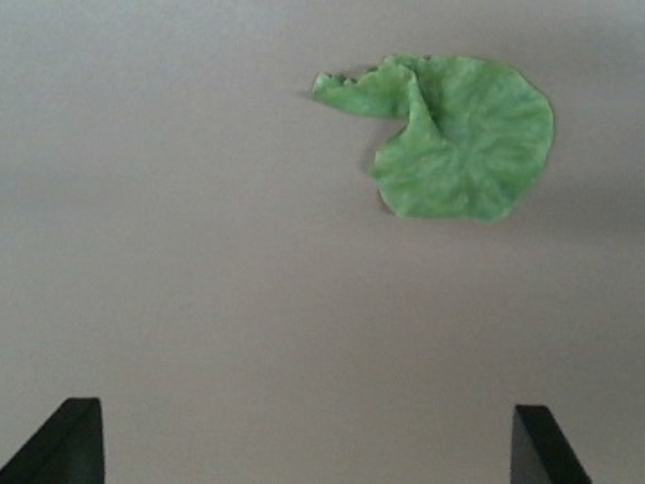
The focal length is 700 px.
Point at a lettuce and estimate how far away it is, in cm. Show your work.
Position in the image: (455, 135)
Endpoints: (429, 218), (434, 57)
Size in pixels = √((434 − 429)² + (218 − 57)²) = 161 px
Real size ≈ 10.3 cm
Distance from the camera = focal length × real size ÷ size in pixels = 700 × 10.3 ÷ 161 = 44.8 cm
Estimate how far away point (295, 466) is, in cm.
49.6
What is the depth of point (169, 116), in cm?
44.0
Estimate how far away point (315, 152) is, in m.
0.443
